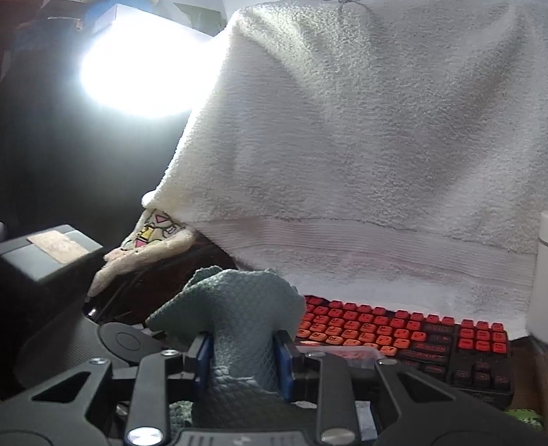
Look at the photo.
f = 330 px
How far into the scene is the point at (325, 251), counting from the camera in centimetres?
42.0
Depth reading at the point at (345, 182) in centimetres?
39.3
Given the point at (432, 369) and the point at (414, 275), return the one closer to the camera.
point at (432, 369)
